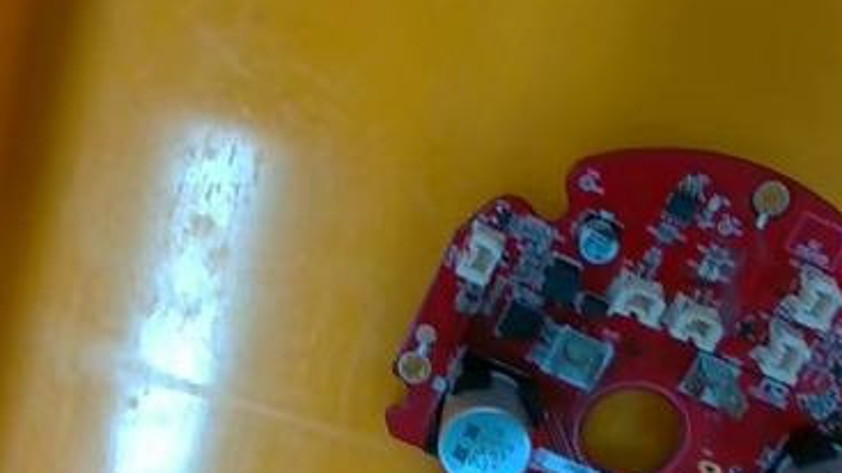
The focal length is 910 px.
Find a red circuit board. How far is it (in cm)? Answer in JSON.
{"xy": [691, 226], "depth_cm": 15.3}
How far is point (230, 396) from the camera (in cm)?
17.1
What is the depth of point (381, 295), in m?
0.168
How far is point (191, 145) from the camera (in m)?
0.162
